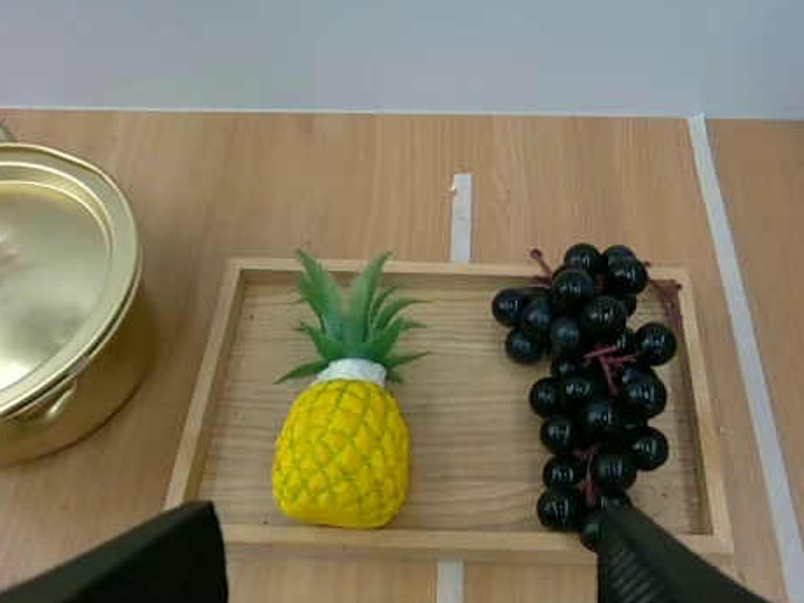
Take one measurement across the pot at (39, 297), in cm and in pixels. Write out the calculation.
Physical span ≈ 16.2 cm
Edge pixels: (39, 145), (39, 457)
Span in pixels = 457 − 145 = 312 px
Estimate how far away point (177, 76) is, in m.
0.452
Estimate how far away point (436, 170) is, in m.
0.449
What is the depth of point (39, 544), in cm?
32.5
